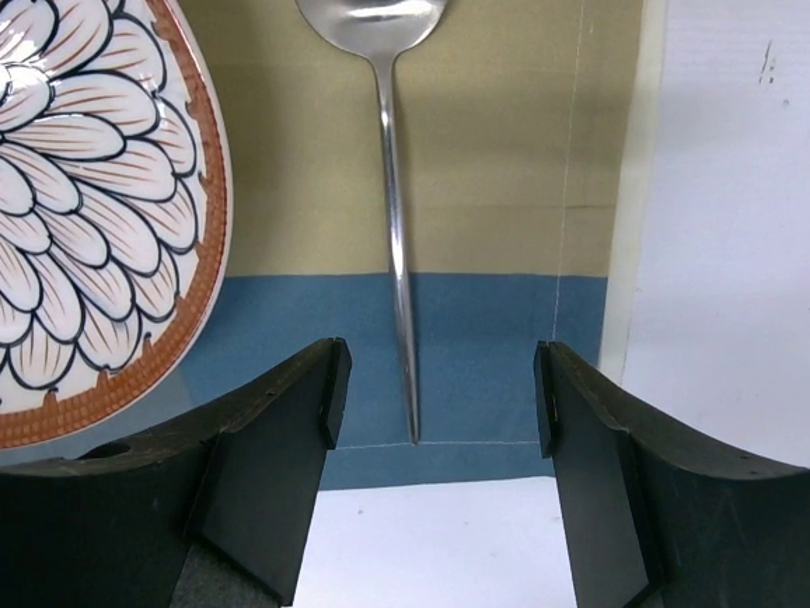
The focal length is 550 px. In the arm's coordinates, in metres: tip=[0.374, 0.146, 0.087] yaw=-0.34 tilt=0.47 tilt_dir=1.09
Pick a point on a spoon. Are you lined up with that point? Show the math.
Spoon: pixel (374, 3)
Spot straight below the gripper: (433, 261)
Offset right in the image ≈ -0.017 m
Offset up in the image ≈ 0.090 m
Image right, in the arm's axes = (cos(yaw), sin(yaw)) = (cos(-0.34), sin(-0.34)) = (0.943, -0.333)
Image up, in the arm's axes = (-sin(yaw), cos(yaw)) = (0.333, 0.943)
Move = offset right × image right + offset up × image up = -0.017 × (0.943, -0.333) + 0.090 × (0.333, 0.943) = (0.014, 0.091) m
Target = tip + move = (0.374, 0.146) + (0.014, 0.091) = (0.388, 0.237) m
Length of the move = √(0.014² + 0.091²) = 0.092 m
Lined up (within 0.02 m)? 0.092 ≥ 0.02, so no
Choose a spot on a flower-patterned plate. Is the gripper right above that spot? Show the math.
Flower-patterned plate: pixel (117, 167)
Spot straight below the gripper: (433, 261)
Offset right in the image ≈ -0.105 m
Offset up in the image ≈ 0.040 m
Image right, in the arm's axes = (cos(yaw), sin(yaw)) = (cos(-0.34), sin(-0.34)) = (0.943, -0.333)
Image up, in the arm's axes = (-sin(yaw), cos(yaw)) = (0.333, 0.943)
Move = offset right × image right + offset up × image up = -0.105 × (0.943, -0.333) + 0.040 × (0.333, 0.943) = (-0.086, 0.073) m
Target = tip + move = (0.374, 0.146) + (-0.086, 0.073) = (0.288, 0.219) m
Length of the move = √((-0.086)² + 0.073²) = 0.113 m
Lined up (within 0.02 m)? 0.113 ≥ 0.02, so no
